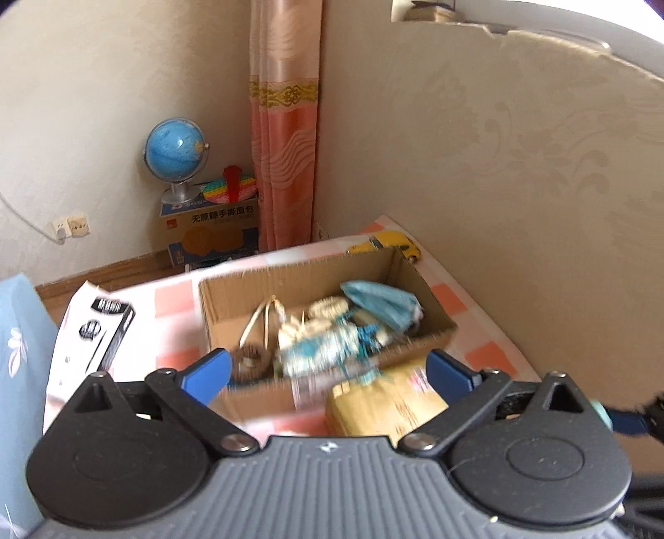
How long is the blue face mask near (x=393, y=306), as best you can tell? 7.7 centimetres.
What is the direct line distance between the cardboard box near (x=199, y=231) and the blue face mask near (x=393, y=306)? 82.5 centimetres.
Guess how far the cardboard box near (x=199, y=231) is from the lens. 94.9 centimetres.
What gripper opening do I need for the blue face mask near (x=393, y=306)? 3.4 centimetres.
